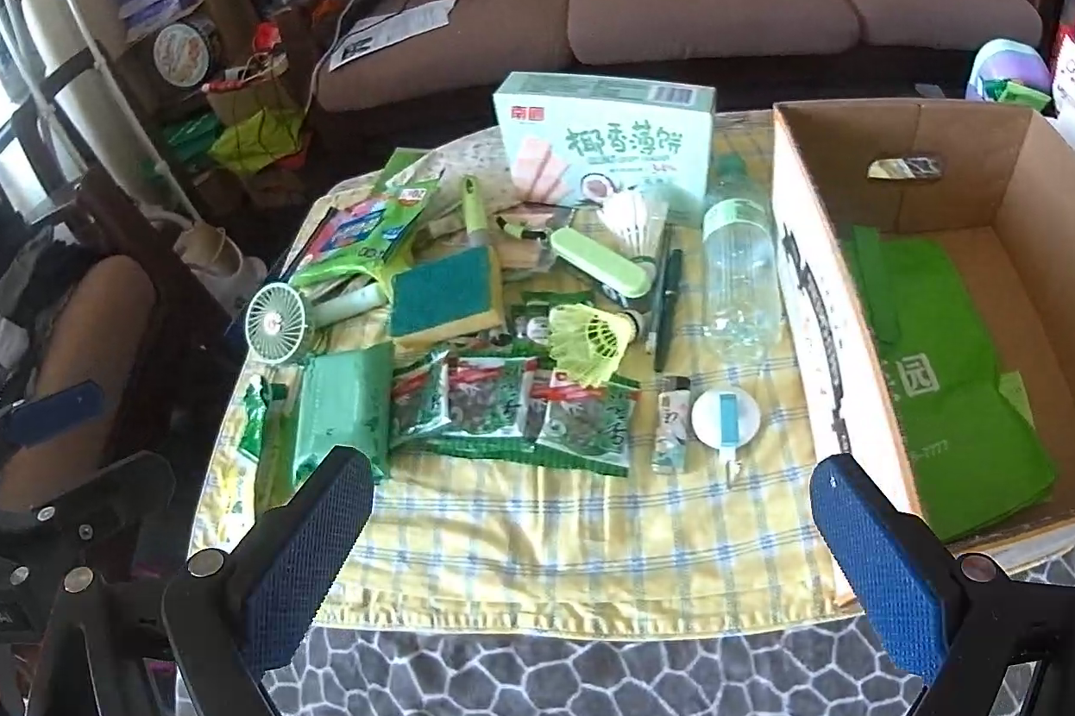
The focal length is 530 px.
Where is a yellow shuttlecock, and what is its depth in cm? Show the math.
Pixel: (593, 338)
Edge pixels: (548, 335), (624, 356)
Size in the image = sqrt((624 - 548)^2 + (356 - 335)^2) = 79 px
Real size: about 6.1 cm
Distance from the camera = focal length * real size / size in the image = 530 * 6.1 / 79 = 40.9 cm
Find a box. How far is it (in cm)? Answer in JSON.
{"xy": [1028, 209], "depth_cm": 37.6}
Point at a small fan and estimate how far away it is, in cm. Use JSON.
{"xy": [278, 321], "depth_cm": 47.1}
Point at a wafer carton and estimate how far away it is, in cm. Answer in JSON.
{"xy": [606, 140], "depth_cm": 46.8}
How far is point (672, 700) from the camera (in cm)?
26.2
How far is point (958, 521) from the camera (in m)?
0.282
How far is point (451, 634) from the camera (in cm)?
30.7
